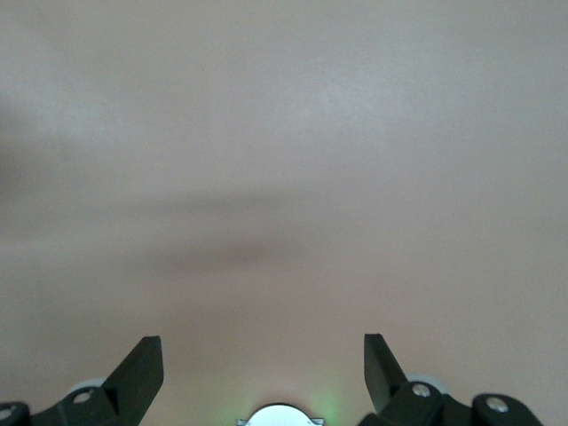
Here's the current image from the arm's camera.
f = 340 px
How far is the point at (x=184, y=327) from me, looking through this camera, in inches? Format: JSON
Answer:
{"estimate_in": 27.2}
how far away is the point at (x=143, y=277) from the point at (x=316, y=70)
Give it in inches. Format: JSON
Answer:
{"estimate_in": 19.7}
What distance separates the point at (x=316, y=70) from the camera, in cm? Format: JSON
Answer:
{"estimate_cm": 57.6}
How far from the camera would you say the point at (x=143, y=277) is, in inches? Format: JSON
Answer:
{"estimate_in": 26.3}
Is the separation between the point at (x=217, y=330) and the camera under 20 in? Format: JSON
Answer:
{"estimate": false}
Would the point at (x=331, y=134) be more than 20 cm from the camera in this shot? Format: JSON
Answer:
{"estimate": true}
